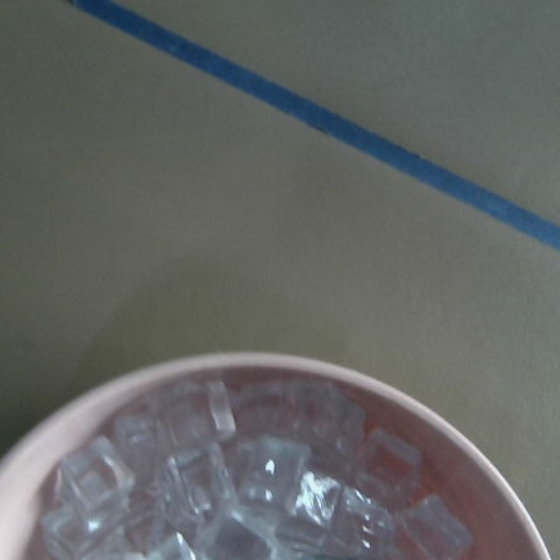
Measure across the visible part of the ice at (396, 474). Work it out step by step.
Real size: about 2.8 cm
Opposite edges: (360, 453), (419, 487)
Apparent size = sqrt((419 - 360)^2 + (487 - 453)^2) = 68 px
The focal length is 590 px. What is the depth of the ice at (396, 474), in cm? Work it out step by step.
Depth = focal length * real size / apparent size = 590 * 2.8 / 68 = 24.3 cm
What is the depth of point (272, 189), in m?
0.281
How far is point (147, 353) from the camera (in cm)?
28.0
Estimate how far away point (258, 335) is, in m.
0.281
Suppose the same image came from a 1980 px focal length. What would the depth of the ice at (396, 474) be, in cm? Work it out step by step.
Depth = focal length * real size / apparent size = 1980 * 2.8 / 68 = 81.5 cm
